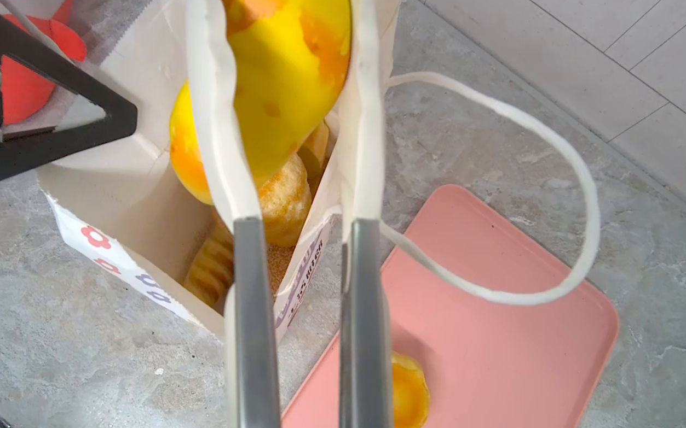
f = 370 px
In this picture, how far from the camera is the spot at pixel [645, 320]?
19.0 inches

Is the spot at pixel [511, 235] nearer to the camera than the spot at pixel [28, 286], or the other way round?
The spot at pixel [28, 286]

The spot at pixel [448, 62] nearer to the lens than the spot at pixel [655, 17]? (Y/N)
N

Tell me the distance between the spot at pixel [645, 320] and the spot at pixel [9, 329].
29.2 inches

